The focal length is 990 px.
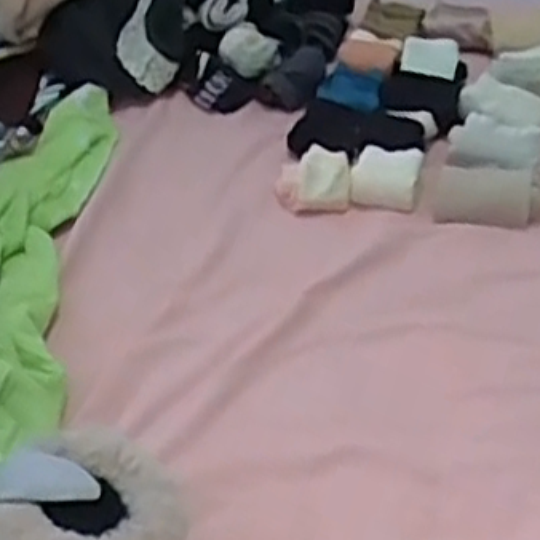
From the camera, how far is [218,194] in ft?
3.434

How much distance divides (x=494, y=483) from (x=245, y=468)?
7.61 inches

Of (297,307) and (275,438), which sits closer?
(275,438)

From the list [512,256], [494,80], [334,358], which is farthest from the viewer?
[494,80]

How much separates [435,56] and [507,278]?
1.321ft

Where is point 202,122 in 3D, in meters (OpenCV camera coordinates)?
(-0.082, -0.179, 1.191)

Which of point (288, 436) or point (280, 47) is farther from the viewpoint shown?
point (280, 47)

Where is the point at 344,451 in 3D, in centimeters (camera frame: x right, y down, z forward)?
(5.9, 14.4, 79.7)

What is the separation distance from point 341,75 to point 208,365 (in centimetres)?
49.9

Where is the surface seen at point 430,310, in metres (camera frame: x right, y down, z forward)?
(0.147, 0.038, 0.929)

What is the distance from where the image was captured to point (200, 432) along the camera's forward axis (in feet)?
2.667

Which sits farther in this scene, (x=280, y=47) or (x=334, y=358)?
(x=280, y=47)

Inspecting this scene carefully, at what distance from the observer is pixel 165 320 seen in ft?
2.985

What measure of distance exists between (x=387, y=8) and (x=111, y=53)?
377 millimetres

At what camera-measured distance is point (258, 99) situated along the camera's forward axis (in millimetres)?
1209

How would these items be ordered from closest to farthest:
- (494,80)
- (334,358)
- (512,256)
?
(334,358) → (512,256) → (494,80)

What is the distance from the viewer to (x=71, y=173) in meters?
1.125

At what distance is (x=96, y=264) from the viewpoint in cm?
94.6

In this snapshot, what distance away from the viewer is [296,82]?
1.188 meters

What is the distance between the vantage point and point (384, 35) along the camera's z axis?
126.6 centimetres

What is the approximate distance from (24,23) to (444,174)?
21.24 inches

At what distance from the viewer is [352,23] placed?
131.6cm

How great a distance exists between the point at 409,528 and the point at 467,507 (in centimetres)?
5.3
